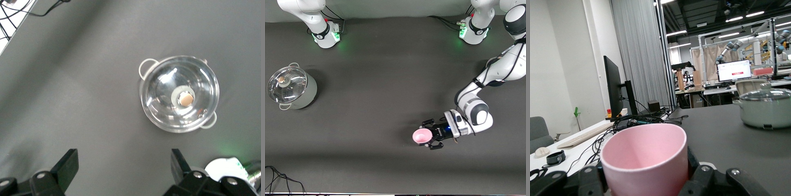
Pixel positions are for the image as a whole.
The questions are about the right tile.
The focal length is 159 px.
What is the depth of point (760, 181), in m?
0.397
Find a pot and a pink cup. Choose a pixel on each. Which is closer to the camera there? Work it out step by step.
Pot: pixel (766, 107), depth ≈ 67.2 cm
Pink cup: pixel (646, 160), depth ≈ 16.5 cm
Comparison: 16.5 < 67.2
Closer to the camera: pink cup
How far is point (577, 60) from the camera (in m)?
2.376
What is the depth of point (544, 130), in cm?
188.5
